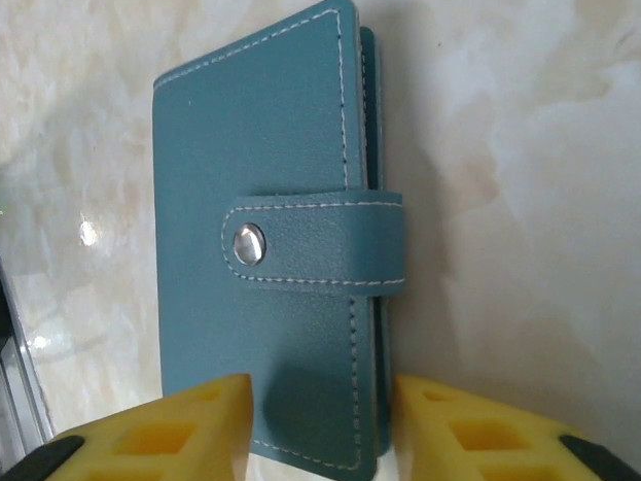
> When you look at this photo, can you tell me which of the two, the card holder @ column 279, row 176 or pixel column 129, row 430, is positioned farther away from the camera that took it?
the card holder @ column 279, row 176
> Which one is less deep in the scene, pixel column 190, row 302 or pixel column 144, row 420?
pixel column 144, row 420
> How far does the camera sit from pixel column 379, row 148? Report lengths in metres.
approximately 0.093 m
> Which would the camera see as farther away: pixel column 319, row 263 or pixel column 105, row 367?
pixel column 105, row 367
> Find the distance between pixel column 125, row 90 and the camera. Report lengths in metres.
approximately 0.165 m
